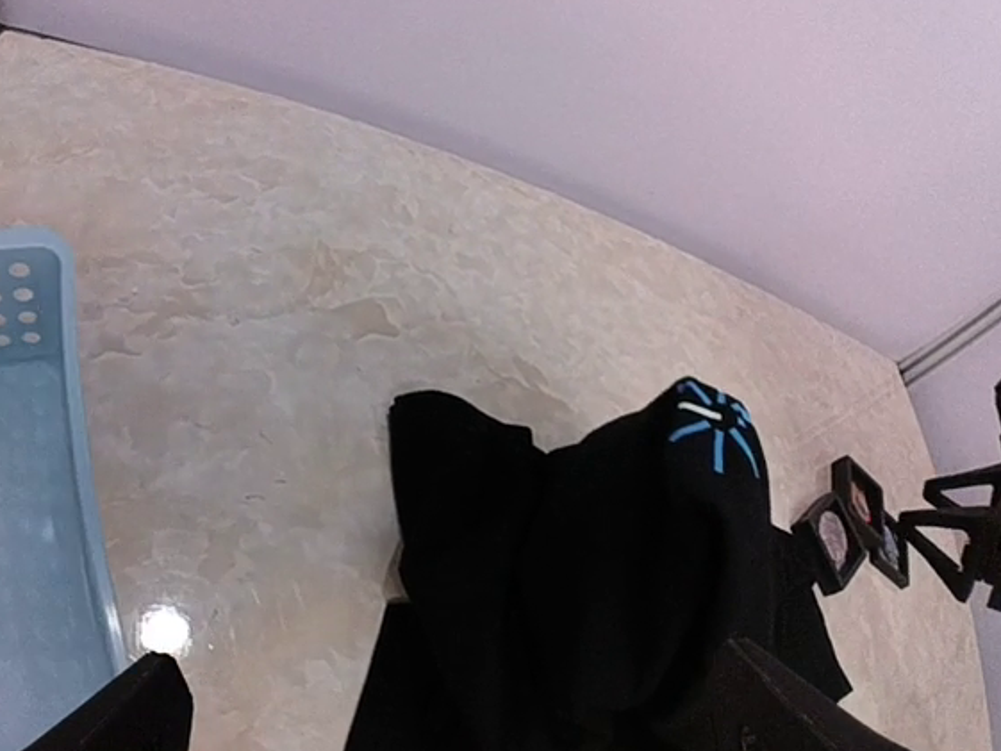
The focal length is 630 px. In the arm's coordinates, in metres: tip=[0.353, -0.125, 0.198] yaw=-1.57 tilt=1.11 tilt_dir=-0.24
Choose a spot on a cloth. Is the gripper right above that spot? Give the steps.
Cloth: pixel (577, 578)
Spot straight below the gripper: (249, 721)
Gap right in the picture ≈ 0.109 m
Gap up in the picture ≈ 0.058 m
Picture right, in the arm's axes = (cos(yaw), sin(yaw)) = (cos(-1.57), sin(-1.57)) = (0.001, -1.000)
Picture up, in the arm's axes = (-sin(yaw), cos(yaw)) = (1.000, 0.001)
Move = gap right × picture right + gap up × picture up = 0.109 × (0.001, -1.000) + 0.058 × (1.000, 0.001) = (0.058, -0.109) m
Target = tip + move = (0.353, -0.125) + (0.058, -0.109) = (0.411, -0.234) m
Length of the move = √(0.058² + (-0.109)²) = 0.123 m
Lined up (within 0.02 m)? 0.123 ≥ 0.02, so no
